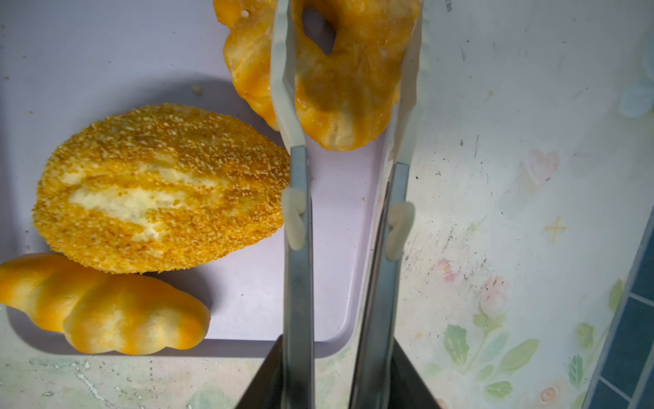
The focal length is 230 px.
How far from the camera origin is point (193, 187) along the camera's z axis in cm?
13.0

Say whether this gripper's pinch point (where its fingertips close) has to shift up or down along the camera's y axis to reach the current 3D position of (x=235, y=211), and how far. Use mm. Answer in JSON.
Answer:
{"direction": "up", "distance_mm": 52}

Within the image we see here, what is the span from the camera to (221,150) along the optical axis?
5.22 inches

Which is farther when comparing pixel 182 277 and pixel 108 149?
pixel 182 277

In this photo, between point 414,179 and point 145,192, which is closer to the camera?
point 145,192

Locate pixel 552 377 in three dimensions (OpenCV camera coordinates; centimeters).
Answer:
(27.2, 18.9, 28.4)

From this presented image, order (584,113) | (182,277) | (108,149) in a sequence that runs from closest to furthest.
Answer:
(108,149), (182,277), (584,113)

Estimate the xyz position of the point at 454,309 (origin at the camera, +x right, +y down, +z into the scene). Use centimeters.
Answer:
(12.8, 9.3, 24.2)

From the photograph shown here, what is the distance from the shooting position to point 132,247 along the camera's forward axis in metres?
0.137

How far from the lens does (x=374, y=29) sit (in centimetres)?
13.8

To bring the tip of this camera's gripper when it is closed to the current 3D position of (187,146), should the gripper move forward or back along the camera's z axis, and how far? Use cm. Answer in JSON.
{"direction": "forward", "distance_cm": 3.2}

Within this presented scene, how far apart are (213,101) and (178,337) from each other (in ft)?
0.539

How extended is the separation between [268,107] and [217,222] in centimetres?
7.2

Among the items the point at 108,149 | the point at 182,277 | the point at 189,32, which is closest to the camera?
the point at 108,149

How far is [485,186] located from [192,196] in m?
0.242

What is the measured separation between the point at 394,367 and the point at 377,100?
0.441ft

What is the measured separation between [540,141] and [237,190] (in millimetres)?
273

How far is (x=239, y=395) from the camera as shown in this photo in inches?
8.90

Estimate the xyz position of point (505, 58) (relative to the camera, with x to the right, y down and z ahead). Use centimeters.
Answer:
(14.9, -12.6, 19.9)

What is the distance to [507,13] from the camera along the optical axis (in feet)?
0.629

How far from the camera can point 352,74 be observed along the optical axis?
0.141m

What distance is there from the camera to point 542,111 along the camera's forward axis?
0.700 ft

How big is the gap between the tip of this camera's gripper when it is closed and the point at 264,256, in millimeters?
120

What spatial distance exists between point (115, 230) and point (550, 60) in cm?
35.3

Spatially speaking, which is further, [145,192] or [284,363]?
[145,192]

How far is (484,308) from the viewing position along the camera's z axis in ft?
0.812

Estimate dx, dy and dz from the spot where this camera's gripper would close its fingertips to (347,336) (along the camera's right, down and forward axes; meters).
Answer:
(0.015, 0.057, 0.123)
